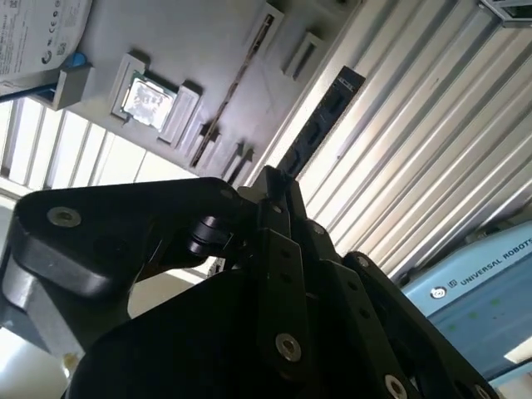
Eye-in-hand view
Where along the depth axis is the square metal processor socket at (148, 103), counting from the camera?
around 27.1 cm
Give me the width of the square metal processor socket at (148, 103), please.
around 3.6 cm
